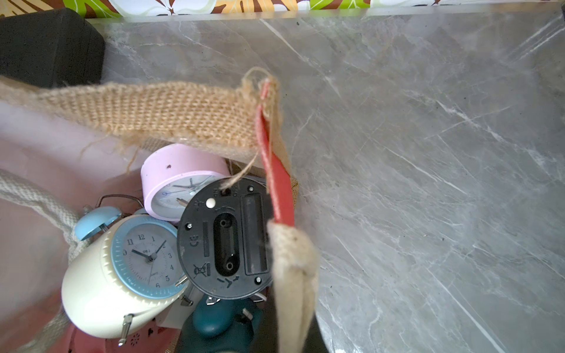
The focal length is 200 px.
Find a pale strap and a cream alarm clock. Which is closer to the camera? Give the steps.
Pale strap: at (299, 302), depth ≈ 7.8 cm
Cream alarm clock: at (118, 288), depth ≈ 13.9 cm
Depths: 7.8 < 13.9
Closer to the camera: pale strap
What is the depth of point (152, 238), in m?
0.169
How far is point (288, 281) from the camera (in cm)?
8.5
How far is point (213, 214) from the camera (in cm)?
15.3
